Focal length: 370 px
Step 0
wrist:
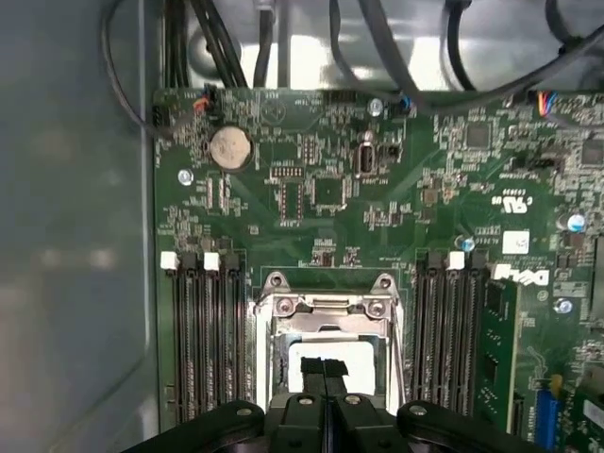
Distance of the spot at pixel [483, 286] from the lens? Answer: Roughly 188 mm.
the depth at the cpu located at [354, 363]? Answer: Roughly 189 mm.
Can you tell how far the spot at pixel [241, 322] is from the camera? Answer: Roughly 196 mm.
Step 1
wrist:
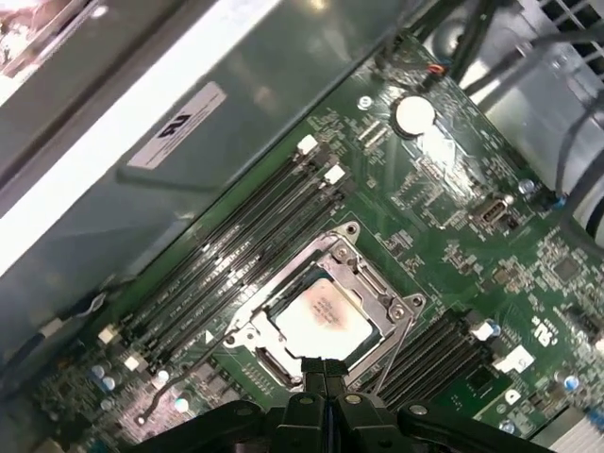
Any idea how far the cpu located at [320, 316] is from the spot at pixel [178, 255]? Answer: Roughly 88 mm.
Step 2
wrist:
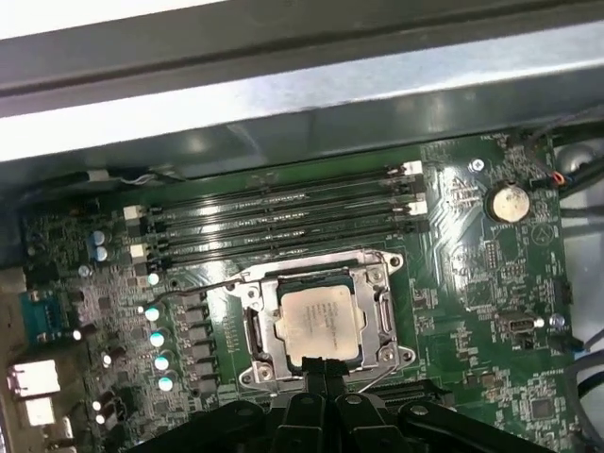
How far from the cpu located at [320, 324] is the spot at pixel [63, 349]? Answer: Roughly 143 mm.
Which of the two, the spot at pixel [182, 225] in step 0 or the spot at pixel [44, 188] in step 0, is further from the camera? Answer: The spot at pixel [182, 225] in step 0.
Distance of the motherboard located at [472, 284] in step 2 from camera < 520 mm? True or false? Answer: True.
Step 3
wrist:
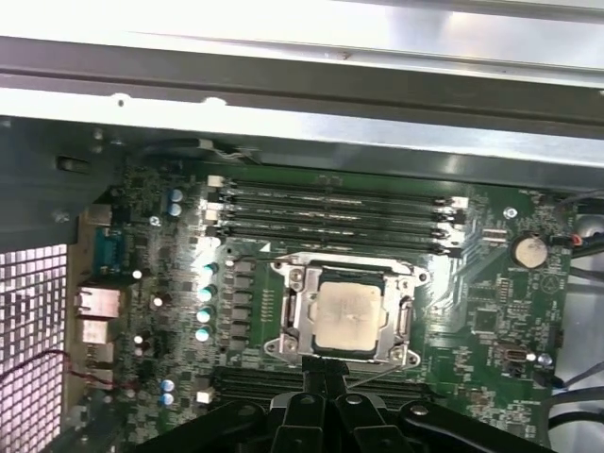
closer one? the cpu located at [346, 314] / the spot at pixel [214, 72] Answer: The spot at pixel [214, 72].
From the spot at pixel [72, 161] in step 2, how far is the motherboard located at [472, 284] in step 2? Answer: Roughly 209 mm.
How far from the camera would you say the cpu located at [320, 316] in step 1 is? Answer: Roughly 209 mm.
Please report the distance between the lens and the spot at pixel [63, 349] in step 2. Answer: Roughly 204 mm.
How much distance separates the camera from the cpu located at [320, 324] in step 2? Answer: Roughly 210 mm.
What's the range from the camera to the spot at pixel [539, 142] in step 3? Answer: Roughly 92 mm.
